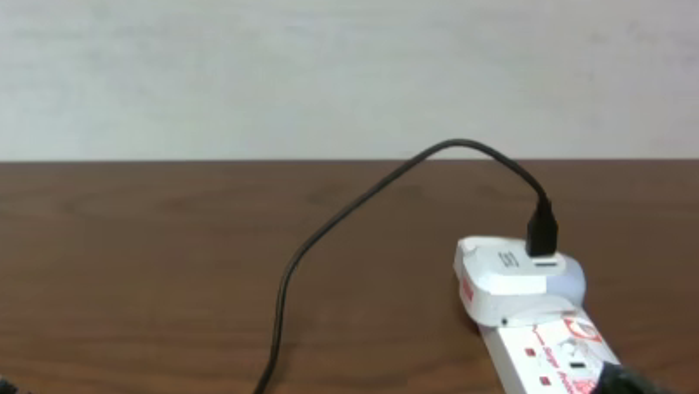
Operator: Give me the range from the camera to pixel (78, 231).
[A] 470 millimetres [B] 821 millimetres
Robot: [A] 470 millimetres
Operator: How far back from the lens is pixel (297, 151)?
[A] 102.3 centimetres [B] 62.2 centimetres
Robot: [B] 62.2 centimetres
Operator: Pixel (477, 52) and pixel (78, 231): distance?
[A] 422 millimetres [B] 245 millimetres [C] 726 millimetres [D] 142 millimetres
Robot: [A] 422 millimetres
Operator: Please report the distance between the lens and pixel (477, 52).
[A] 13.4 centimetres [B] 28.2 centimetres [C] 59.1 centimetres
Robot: [C] 59.1 centimetres
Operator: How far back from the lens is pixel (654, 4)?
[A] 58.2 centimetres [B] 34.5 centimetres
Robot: [A] 58.2 centimetres
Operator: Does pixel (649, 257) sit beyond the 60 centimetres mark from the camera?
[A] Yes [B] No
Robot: [B] No
